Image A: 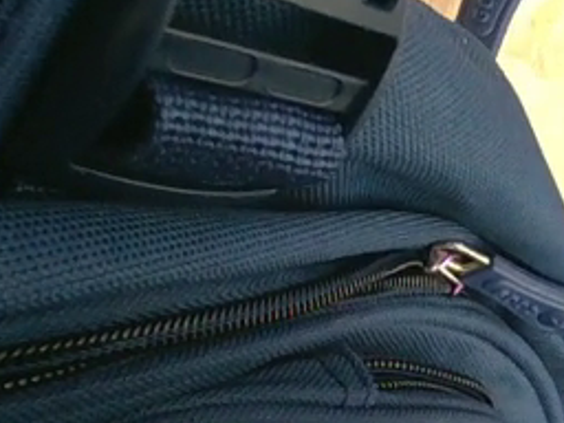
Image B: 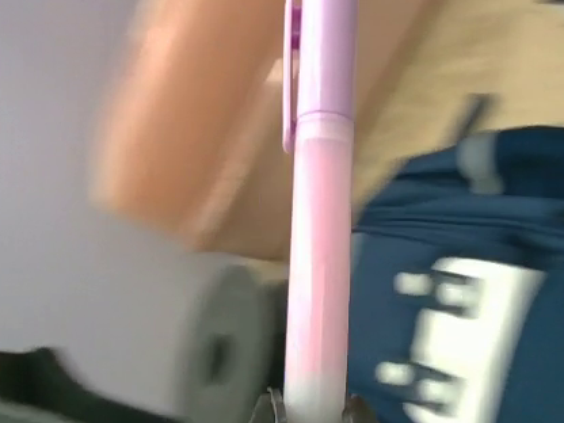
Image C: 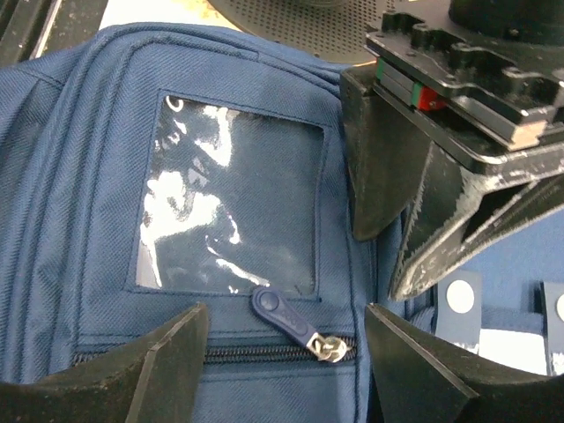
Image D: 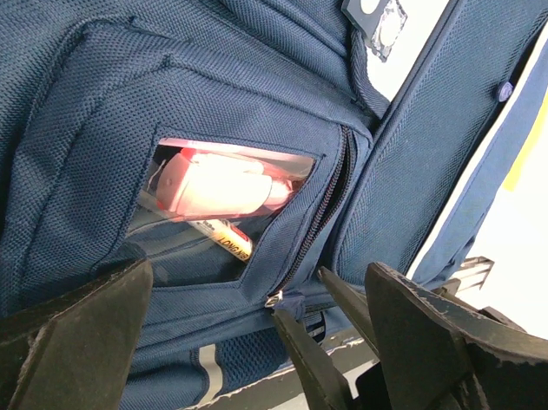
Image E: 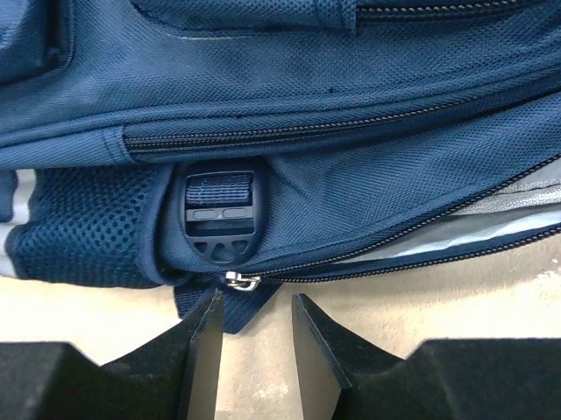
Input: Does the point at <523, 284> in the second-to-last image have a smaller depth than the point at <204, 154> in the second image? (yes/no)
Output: no
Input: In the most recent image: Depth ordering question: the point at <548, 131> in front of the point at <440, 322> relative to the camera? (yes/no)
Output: yes
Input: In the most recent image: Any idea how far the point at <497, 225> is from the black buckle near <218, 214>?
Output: 94 millimeters
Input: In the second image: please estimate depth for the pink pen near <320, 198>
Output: 137 millimeters
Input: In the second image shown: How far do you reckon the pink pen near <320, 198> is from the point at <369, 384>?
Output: 261 millimeters
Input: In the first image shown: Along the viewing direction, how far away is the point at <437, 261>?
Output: 151 millimeters
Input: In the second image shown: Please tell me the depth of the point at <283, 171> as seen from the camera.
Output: 616 millimeters
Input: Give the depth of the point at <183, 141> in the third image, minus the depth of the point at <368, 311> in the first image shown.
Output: 21 millimeters
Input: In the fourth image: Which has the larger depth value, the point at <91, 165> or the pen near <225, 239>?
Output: the pen near <225, 239>
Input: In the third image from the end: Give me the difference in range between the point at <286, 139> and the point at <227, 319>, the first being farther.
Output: 37 millimeters
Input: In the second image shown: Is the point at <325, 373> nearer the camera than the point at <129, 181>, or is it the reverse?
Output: the point at <325, 373>
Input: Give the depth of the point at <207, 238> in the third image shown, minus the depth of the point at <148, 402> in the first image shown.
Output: 36 millimeters
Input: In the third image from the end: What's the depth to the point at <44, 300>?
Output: 123 millimeters
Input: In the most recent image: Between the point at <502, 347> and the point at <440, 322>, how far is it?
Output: 137 millimeters
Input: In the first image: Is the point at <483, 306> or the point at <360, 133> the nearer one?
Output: the point at <360, 133>
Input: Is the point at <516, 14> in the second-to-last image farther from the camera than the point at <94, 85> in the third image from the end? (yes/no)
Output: yes
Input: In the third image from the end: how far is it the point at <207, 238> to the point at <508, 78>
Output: 110 millimeters
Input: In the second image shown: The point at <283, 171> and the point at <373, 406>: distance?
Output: 309 millimeters
